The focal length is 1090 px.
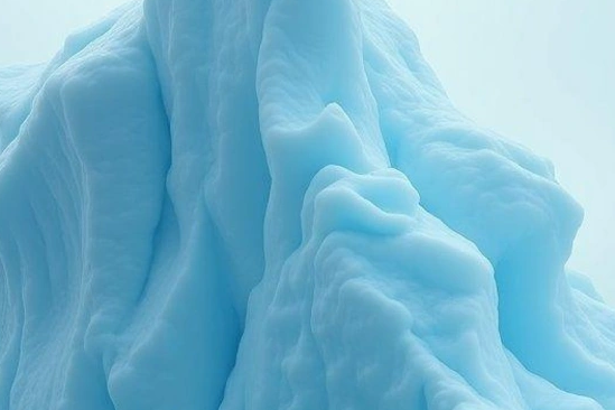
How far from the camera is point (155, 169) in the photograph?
25140 mm

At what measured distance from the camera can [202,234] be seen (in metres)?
23.9

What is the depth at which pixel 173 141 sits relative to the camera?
82.4 ft

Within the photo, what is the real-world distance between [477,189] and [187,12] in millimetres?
7721

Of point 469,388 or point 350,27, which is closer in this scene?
point 469,388

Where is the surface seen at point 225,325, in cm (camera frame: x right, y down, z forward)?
(-184, 270, 2423)

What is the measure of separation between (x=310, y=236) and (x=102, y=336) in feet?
18.7

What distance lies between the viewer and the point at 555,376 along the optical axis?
24.4 meters

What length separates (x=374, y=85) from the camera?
2749 centimetres

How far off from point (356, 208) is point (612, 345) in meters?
10.7

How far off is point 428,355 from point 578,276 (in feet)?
48.9

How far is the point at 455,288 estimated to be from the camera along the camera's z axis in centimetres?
2068

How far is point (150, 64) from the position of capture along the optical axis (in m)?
25.7

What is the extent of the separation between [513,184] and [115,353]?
9.41 meters

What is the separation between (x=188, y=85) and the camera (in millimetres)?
24817

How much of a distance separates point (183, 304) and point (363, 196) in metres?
4.74

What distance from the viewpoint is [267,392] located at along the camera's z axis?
854 inches

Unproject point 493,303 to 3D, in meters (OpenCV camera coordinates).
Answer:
(3.71, 1.96, 21.86)

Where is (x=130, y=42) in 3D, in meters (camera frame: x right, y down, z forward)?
(-4.21, -3.86, 25.83)

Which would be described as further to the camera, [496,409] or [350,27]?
[350,27]

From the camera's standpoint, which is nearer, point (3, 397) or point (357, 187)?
point (357, 187)
